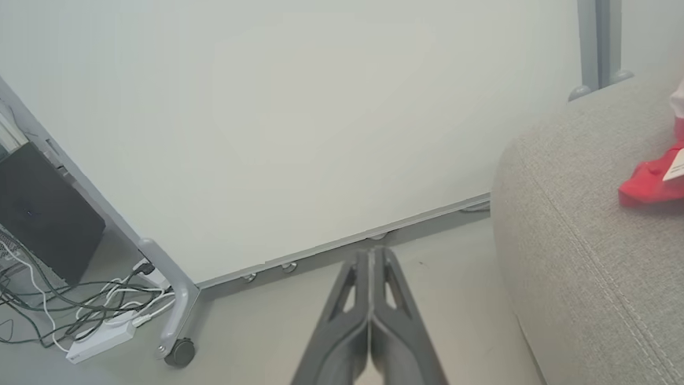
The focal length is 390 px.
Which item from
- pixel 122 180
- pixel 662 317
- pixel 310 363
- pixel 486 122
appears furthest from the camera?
pixel 122 180

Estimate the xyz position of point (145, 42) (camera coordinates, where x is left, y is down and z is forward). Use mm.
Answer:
(321, -245, 668)

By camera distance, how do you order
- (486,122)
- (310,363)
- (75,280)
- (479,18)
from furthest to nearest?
(75,280), (486,122), (479,18), (310,363)

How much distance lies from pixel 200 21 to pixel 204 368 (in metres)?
0.68

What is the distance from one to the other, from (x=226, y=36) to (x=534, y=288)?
0.59 metres

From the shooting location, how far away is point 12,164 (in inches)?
57.46

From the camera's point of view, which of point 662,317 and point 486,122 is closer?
point 662,317

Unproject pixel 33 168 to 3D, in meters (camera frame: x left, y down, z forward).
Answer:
(1.198, -0.091, 1.557)

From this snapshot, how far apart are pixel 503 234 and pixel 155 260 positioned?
30.92 inches

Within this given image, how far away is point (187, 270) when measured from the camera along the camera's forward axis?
93.3cm

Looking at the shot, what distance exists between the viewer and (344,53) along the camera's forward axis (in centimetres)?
66.8

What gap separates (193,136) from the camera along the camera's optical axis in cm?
75.2

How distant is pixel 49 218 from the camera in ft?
4.89

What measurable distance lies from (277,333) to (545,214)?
64.2 centimetres

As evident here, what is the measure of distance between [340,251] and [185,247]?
0.36 meters

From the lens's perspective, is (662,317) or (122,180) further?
(122,180)

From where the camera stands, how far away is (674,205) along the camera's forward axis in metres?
0.24

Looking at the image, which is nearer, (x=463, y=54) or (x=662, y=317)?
(x=662, y=317)

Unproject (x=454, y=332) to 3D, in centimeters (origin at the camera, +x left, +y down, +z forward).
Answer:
(-19.6, 24.5, 64.2)

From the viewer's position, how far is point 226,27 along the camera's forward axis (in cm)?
65.4

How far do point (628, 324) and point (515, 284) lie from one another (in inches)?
7.81

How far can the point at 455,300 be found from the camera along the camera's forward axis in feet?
2.30

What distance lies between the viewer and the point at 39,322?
129.9 cm
